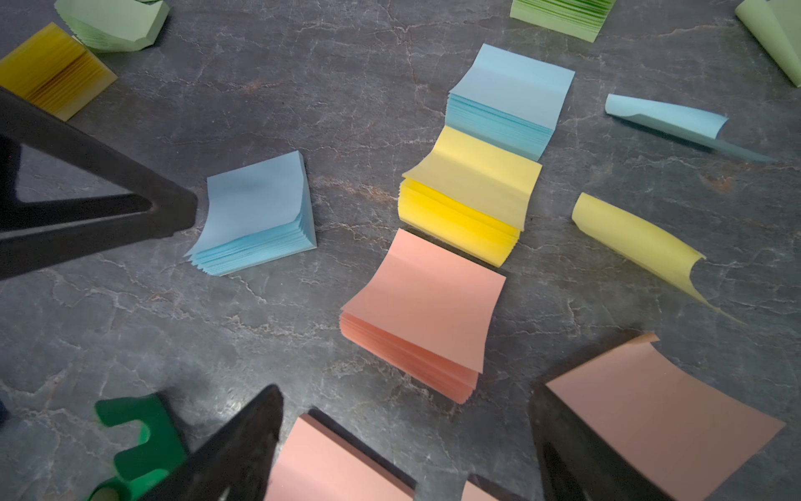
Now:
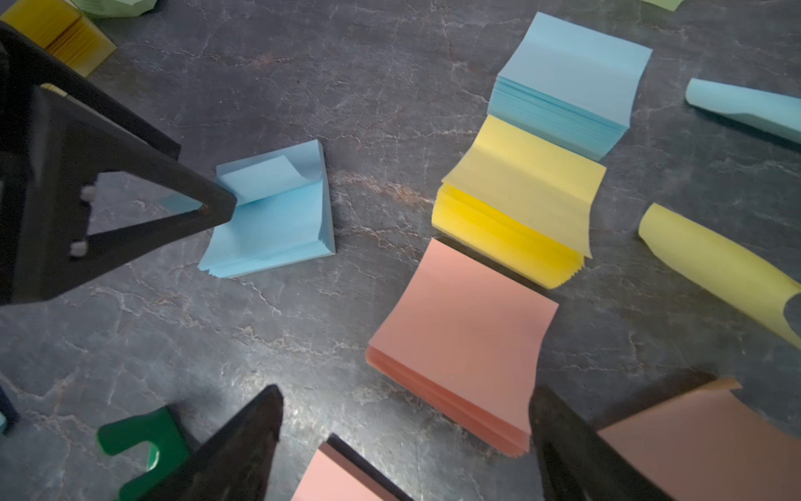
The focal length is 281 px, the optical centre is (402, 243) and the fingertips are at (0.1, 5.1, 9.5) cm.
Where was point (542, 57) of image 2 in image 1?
[488, 79]
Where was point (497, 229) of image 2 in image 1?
[453, 215]
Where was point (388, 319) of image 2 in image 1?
[359, 293]
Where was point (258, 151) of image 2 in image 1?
[246, 162]
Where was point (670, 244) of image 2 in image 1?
[597, 225]
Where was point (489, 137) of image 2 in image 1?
[445, 143]
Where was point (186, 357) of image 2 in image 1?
[177, 347]
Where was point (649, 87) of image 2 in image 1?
[576, 101]
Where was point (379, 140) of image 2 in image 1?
[354, 150]
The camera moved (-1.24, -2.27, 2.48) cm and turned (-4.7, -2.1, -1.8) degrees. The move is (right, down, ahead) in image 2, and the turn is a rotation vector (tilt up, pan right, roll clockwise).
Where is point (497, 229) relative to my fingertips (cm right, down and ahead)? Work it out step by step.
Same point in image 1: (453, 215)
Lens distortion: small
With the camera's turn undone = (453, 215) rotated by (4.7, 2.1, 1.8) degrees = (466, 193)
Shift in y = 193 − 229 = -36 px
Pixels from centre = 193 − 243 = -50 px
Depth = (focal length × move down − pixels from centre × move ahead) / shift = (281 × (-2.27) − (-50) × 2.48) / (-36) = (-637.87 − (-124)) / (-36) = -513.87 / (-36) = 14.3 cm
Right of the camera = (x − centre x) × depth / focal length = (497 − 402) × 14.3 / 281 = 4.8 cm
Down from the camera = (y − centre y) × depth / focal length = (229 − 243) × 14.3 / 281 = -0.7 cm
Offset = (right, down, depth) − fingertips = (4.8, -0.7, 14.3) − (0.1, 5.1, 9.5) = (4.7, -5.8, 4.8) cm
Between the fingers? no
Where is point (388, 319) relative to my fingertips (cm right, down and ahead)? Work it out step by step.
Same point in image 1: (359, 293)
Lens distortion: small
With the camera's turn undone = (359, 293) rotated by (4.7, 2.1, 1.8) degrees = (369, 268)
Shift in y = 268 − 319 = -51 px
Pixels from centre = 268 − 243 = 25 px
Depth = (focal length × move down − pixels from centre × move ahead) / shift = (281 × (-2.27) − 25 × 2.48) / (-51) = (-637.87 − 62) / (-51) = -699.87 / (-51) = 13.7 cm
Right of the camera ≈ -0.7 cm
Down from the camera ≈ 3.5 cm
Offset = (right, down, depth) − fingertips = (-0.7, 3.5, 13.7) − (0.1, 5.1, 9.5) = (-0.8, -1.6, 4.2) cm
Between the fingers? no
